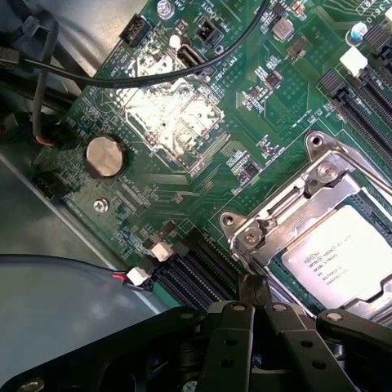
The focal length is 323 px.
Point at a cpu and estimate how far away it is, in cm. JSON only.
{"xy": [342, 258], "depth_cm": 14.6}
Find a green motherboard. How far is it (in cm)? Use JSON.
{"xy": [211, 49], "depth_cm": 14.2}
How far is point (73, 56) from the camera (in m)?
0.17
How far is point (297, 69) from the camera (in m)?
0.14
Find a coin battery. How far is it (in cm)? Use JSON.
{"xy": [105, 155], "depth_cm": 16.0}
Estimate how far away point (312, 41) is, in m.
0.13
